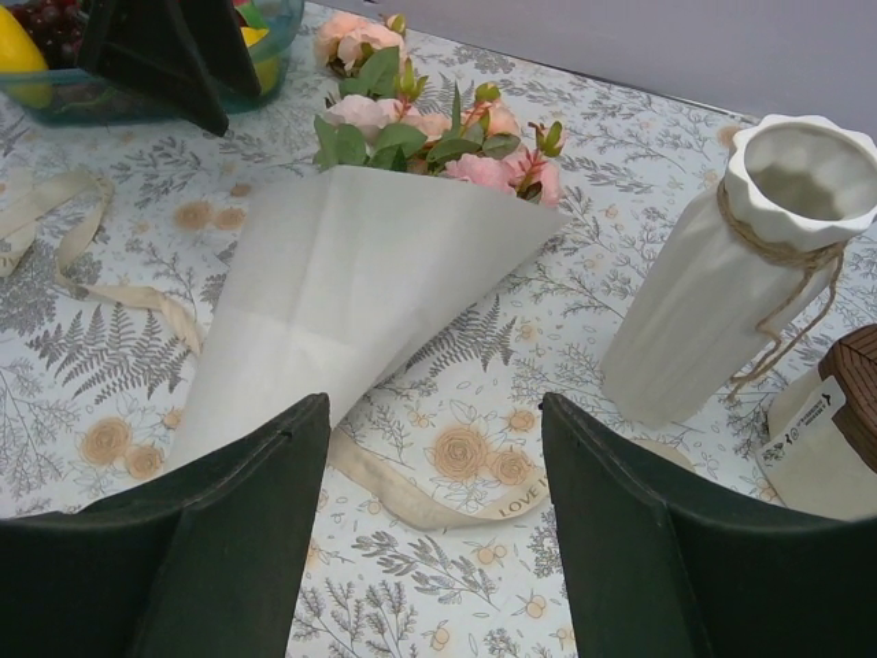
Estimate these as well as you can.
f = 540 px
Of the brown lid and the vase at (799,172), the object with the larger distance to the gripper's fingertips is the brown lid.
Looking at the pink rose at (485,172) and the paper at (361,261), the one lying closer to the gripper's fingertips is the paper.
